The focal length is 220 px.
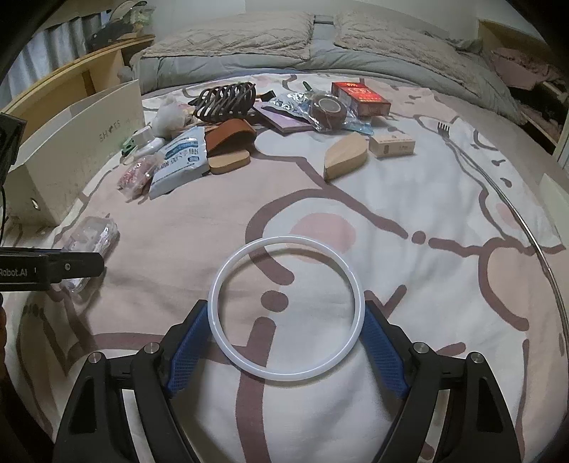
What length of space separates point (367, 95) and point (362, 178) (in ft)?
0.569

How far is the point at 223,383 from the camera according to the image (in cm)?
8.9

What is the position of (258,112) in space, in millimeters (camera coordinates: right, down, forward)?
(-38, -177, 253)

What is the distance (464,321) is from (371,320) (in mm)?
74

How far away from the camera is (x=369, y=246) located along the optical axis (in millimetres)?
139

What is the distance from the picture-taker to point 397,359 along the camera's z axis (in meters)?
0.067

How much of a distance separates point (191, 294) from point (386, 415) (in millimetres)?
126

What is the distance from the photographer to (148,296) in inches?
4.64

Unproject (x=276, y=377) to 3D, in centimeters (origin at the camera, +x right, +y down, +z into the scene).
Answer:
(-0.5, 6.1, 8.8)

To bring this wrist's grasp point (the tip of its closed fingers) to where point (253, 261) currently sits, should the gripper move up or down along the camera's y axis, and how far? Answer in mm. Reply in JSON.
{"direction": "up", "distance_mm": 27}

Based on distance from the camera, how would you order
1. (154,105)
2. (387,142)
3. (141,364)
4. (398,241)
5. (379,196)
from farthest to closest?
(154,105)
(387,142)
(379,196)
(398,241)
(141,364)

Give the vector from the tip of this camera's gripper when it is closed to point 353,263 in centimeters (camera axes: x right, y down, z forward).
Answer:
(4.0, -2.5, 0.3)

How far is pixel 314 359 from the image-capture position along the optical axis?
0.322 feet

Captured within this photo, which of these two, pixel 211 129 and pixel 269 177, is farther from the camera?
pixel 211 129

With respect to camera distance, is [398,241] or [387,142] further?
[387,142]

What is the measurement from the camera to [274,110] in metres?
0.251

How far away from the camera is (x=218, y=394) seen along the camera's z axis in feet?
0.279

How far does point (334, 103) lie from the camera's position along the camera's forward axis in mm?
230

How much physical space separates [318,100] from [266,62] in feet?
1.936

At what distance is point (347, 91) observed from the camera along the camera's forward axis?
250 millimetres

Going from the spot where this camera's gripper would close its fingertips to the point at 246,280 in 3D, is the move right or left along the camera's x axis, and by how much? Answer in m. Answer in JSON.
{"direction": "left", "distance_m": 0.025}

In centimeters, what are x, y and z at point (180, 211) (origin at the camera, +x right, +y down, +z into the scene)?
(-8.7, -2.7, 16.4)

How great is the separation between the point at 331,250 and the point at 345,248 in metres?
0.014

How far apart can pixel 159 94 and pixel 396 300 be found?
883mm

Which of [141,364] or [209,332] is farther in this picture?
[209,332]

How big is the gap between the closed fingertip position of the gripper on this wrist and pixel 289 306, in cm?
1.3

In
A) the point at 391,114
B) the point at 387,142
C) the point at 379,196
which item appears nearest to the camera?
the point at 379,196
